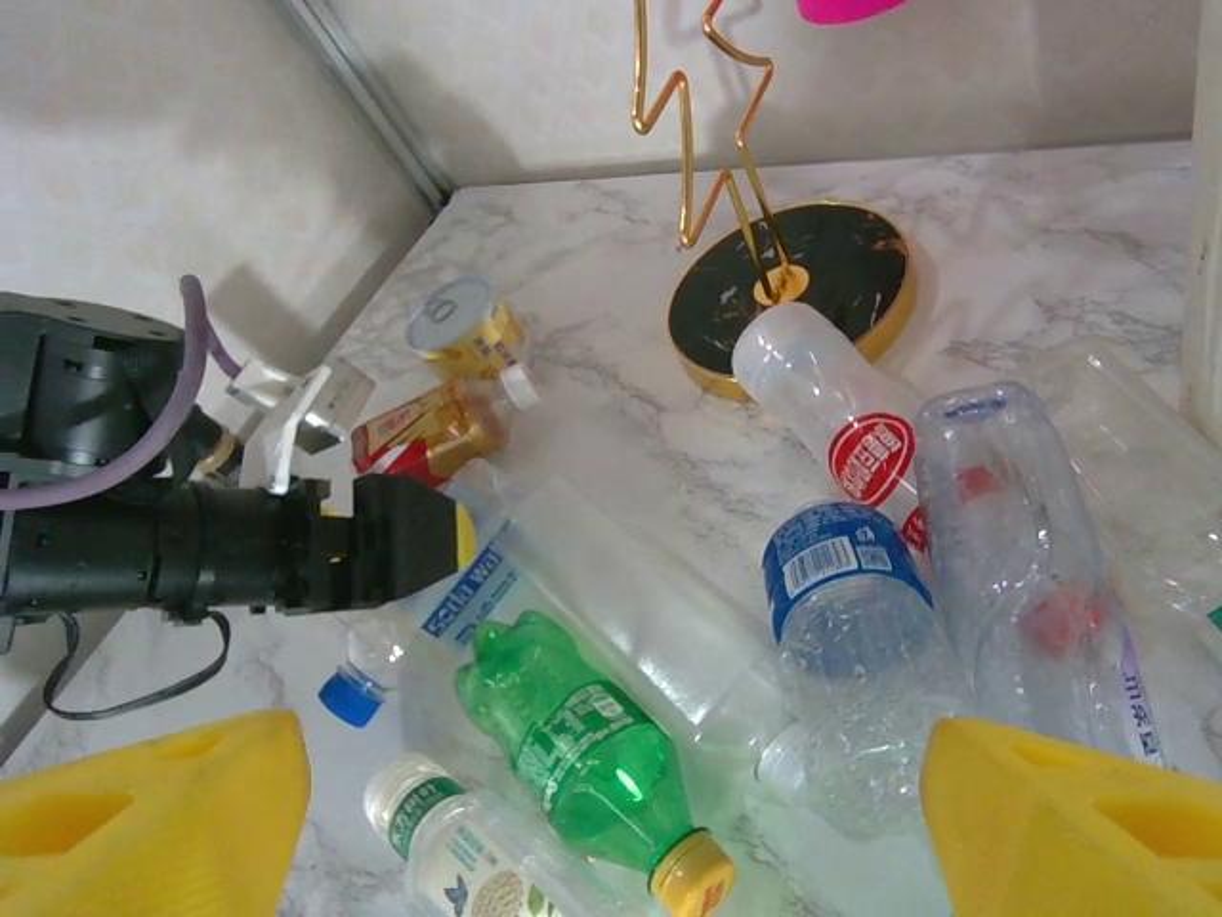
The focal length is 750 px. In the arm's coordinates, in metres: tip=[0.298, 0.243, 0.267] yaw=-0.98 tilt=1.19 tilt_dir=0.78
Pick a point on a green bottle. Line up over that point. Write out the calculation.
Green bottle: pixel (596, 763)
Spot straight below the gripper: below the picture
Gap right in the picture ≈ -0.097 m
Gap up in the picture ≈ 0.074 m
Picture right, in the arm's axes = (cos(yaw), sin(yaw)) = (cos(-0.98), sin(-0.98)) = (0.557, -0.830)
Picture up, in the arm's axes = (-sin(yaw), cos(yaw)) = (0.830, 0.557)
Move = gap right · picture right + gap up · picture up = -0.097 · (0.557, -0.830) + 0.074 · (0.830, 0.557) = (0.007, 0.122) m
New position = tip + move = (0.298, 0.243) + (0.007, 0.122) = (0.305, 0.365) m
Distance to move = √(0.007² + 0.122²) = 0.122 m
Lined up before the move (within 0.02 m)? 0.122 ≥ 0.02, so no
